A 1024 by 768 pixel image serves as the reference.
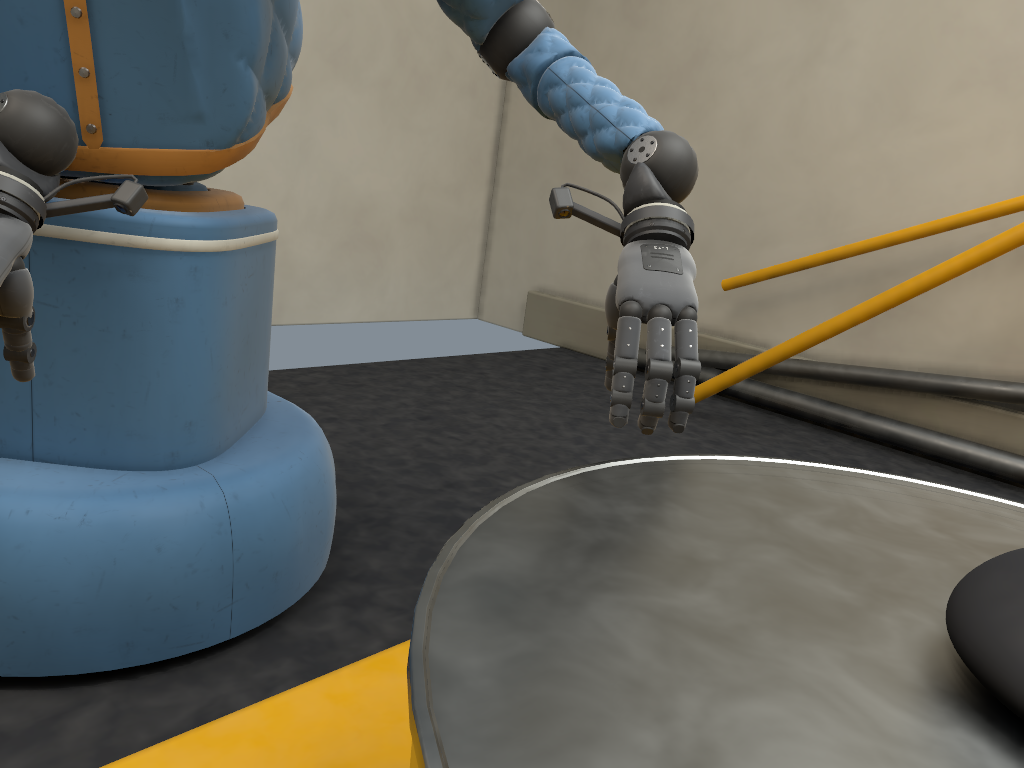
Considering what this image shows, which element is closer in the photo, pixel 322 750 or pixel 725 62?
pixel 322 750

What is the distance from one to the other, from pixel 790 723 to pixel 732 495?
0.236 meters

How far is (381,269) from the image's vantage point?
2.829 meters

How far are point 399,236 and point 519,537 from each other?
2.558m

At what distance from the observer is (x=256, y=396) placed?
1014 mm

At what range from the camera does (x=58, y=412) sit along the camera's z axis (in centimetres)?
80.5

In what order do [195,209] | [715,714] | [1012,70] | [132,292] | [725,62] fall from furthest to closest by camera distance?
[725,62], [1012,70], [195,209], [132,292], [715,714]

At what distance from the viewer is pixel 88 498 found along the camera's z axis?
30.16 inches

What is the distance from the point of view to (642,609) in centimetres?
34.8

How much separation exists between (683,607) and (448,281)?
279.2 centimetres

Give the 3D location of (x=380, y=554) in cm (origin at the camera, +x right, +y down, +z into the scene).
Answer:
(-19.4, 25.2, 113.8)

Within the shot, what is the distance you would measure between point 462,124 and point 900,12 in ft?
4.930

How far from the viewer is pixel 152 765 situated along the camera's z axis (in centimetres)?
63.2

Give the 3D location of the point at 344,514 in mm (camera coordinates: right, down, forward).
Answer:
(-272, 212, 1253)

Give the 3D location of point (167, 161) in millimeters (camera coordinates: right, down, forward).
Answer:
(-345, -223, 772)

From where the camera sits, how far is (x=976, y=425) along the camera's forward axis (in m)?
1.958

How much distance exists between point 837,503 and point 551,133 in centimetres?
257.0

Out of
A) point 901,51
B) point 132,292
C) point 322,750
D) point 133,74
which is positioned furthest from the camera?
point 901,51

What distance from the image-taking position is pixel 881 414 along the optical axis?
83.25 inches

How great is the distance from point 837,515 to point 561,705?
296mm

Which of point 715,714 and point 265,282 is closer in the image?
point 715,714

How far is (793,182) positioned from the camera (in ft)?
7.440

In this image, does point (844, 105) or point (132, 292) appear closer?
point (132, 292)
